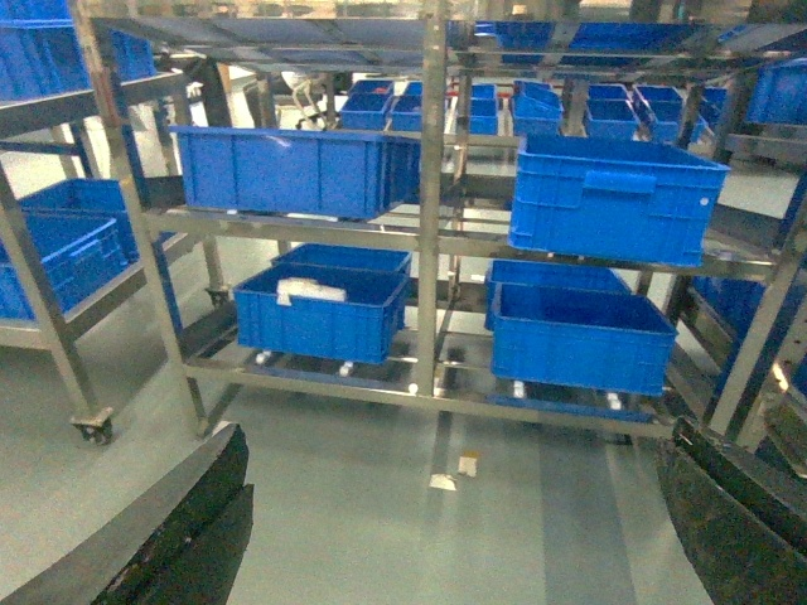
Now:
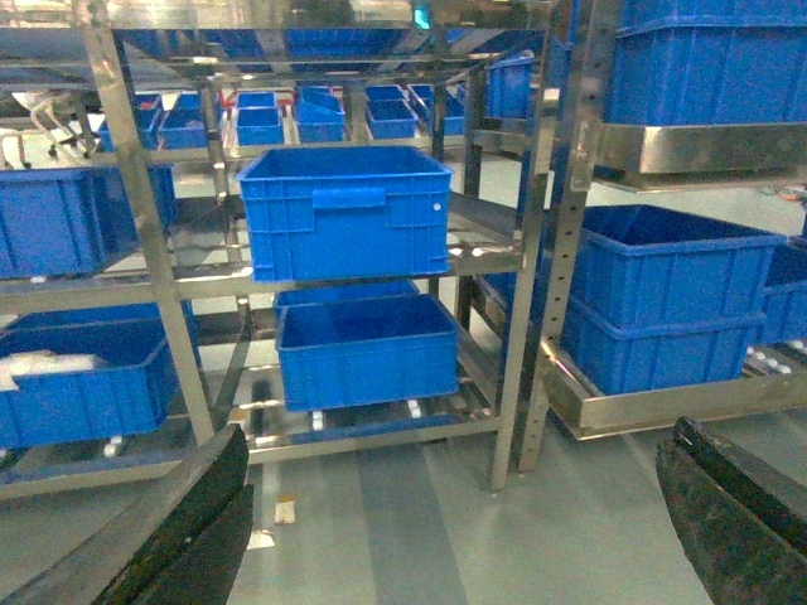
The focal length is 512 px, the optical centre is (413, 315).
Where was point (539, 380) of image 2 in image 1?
[760, 403]
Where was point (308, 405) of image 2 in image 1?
[511, 373]
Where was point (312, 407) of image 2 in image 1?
[514, 376]
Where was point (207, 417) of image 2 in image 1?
[430, 363]
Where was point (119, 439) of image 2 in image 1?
[351, 363]
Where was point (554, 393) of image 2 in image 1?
[775, 423]
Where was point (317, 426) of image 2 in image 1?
[517, 394]
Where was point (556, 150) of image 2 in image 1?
out of view
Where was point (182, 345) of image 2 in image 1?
[427, 293]
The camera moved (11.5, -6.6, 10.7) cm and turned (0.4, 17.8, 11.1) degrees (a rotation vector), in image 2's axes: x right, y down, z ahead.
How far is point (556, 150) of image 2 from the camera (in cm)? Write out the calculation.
In image 1: out of view, so can't triangulate
Depth by eye ≈ 95.3 cm
